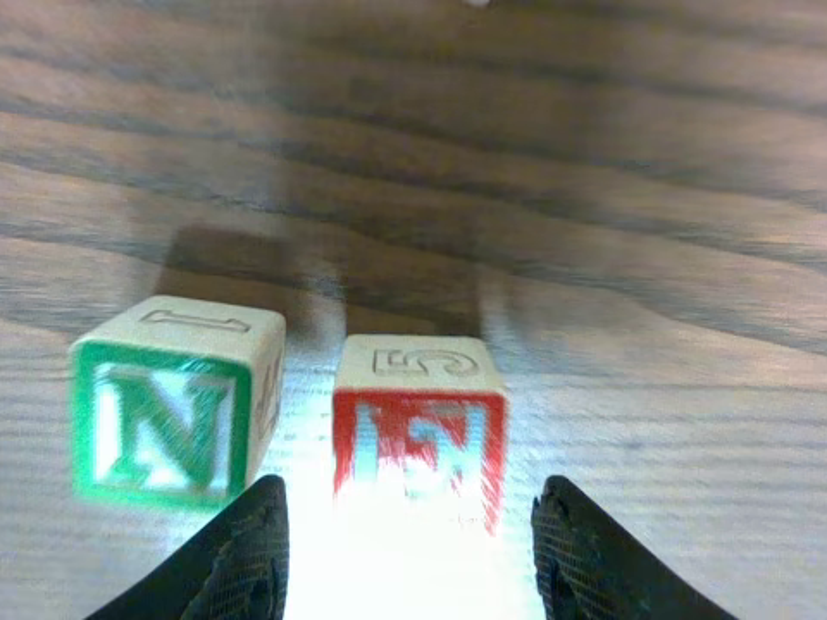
Tell me how much farther the gripper must advance to line up with the red-lettered wooden cube seen at (421, 393).
=> 0.7 cm
Which way, up or down in its own camera frame, should the end effector shift to point directly at the red-lettered wooden cube seen at (421, 393)?
[A] up
[B] down
=> [A] up
Looking at the image, how far left or right of the fingertips is the red-lettered wooden cube seen at (421, 393)?
=> right 0.3 cm
